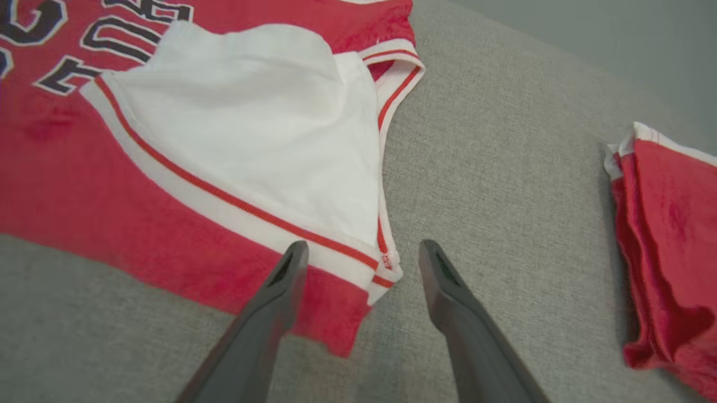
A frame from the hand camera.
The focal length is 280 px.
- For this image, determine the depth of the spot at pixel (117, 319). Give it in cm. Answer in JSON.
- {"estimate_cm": 11.3}
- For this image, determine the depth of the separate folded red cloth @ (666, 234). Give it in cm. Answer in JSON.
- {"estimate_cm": 15.3}
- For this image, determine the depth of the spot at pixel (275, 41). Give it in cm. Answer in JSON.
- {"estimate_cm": 13.7}
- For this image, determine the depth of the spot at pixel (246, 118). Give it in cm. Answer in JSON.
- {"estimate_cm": 13.8}
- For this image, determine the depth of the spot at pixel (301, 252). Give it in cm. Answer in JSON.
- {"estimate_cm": 9.5}
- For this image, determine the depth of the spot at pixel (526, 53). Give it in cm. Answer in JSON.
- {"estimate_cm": 24.1}
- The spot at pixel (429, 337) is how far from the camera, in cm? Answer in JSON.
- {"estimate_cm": 13.3}
